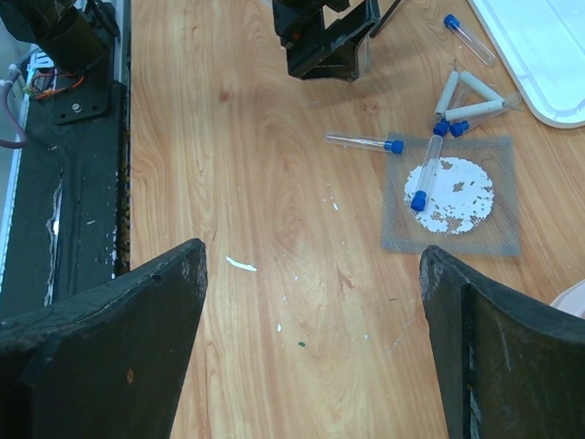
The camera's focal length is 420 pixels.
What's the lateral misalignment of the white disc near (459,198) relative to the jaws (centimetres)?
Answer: 12.9 centimetres right
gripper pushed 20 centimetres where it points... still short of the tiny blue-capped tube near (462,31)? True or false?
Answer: true
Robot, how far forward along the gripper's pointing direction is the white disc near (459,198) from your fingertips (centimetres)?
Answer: 17.6 centimetres
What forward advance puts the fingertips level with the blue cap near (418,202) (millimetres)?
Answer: 171 millimetres
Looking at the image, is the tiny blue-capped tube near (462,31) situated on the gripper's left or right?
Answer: right
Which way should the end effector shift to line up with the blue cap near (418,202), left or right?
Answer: right
